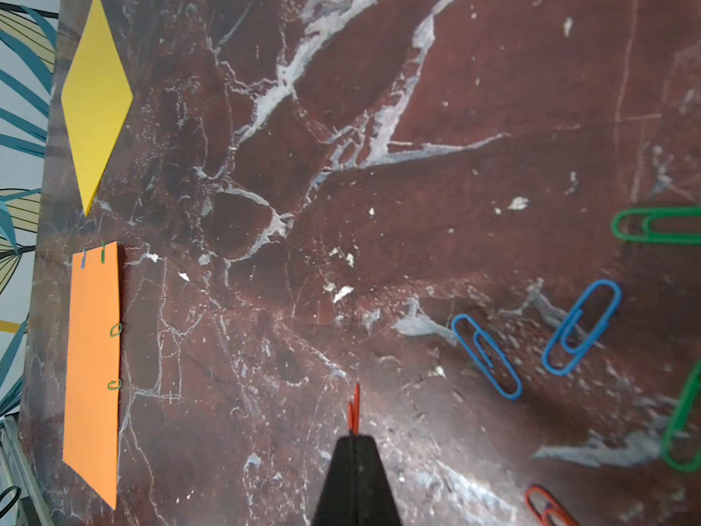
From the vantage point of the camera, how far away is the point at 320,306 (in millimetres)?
165

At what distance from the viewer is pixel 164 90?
27.9 centimetres

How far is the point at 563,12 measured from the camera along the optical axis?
0.106 meters

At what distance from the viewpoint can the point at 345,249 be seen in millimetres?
157

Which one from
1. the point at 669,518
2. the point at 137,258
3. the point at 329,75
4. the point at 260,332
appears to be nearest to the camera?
the point at 669,518

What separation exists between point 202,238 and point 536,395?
205 millimetres

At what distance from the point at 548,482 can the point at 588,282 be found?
0.056m

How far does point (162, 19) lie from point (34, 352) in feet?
1.573

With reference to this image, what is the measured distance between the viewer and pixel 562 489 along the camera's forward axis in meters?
0.103

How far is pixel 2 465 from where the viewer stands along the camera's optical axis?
58.9 centimetres

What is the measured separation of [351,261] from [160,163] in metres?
0.208

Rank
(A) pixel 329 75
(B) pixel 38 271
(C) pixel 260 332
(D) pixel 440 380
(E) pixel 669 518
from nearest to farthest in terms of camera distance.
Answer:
(E) pixel 669 518 < (D) pixel 440 380 < (A) pixel 329 75 < (C) pixel 260 332 < (B) pixel 38 271

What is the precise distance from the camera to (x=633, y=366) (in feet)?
0.306

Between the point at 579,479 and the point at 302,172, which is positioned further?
the point at 302,172

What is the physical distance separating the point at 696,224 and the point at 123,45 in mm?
442

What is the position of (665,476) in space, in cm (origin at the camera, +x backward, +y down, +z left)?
(-8.9, 5.0, -7.8)

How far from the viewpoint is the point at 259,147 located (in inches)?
7.82

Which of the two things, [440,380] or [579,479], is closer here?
[579,479]

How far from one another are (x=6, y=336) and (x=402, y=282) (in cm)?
76.2

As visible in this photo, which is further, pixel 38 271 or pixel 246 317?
pixel 38 271

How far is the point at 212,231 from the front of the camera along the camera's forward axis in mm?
226

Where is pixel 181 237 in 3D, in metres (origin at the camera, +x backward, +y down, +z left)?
(-0.251, -0.017, 0.120)

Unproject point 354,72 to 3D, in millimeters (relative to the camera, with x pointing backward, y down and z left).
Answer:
(-157, -80, -2)
